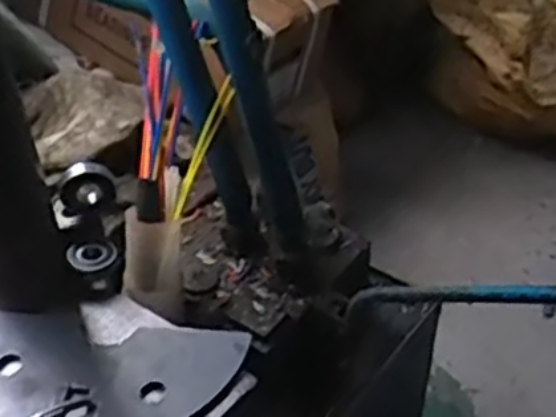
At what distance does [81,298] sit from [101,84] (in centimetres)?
34.6

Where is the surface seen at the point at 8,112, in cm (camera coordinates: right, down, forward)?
(-16.3, -5.8, 55.0)

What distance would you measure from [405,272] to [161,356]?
2.332 feet

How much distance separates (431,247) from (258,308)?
56.5cm

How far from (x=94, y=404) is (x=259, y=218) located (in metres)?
0.28

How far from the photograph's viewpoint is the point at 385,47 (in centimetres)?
148.2

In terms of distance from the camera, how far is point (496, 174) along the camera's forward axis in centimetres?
144.1

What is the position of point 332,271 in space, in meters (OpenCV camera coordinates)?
(0.049, 0.057, 0.787)

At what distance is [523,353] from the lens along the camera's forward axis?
115.0cm

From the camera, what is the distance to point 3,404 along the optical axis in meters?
0.56

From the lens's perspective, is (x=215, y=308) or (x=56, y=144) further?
(x=56, y=144)

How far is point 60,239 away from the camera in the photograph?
2.085 feet

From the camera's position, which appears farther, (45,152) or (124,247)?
(45,152)

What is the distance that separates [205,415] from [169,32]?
282 millimetres

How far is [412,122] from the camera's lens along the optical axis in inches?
59.91

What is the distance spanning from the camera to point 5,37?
1.06 m

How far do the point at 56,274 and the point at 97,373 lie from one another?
91 millimetres

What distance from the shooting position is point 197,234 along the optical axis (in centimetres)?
82.2

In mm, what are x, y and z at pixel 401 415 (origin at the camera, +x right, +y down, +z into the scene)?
(133, 222, 927)

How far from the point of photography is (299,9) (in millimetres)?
1129
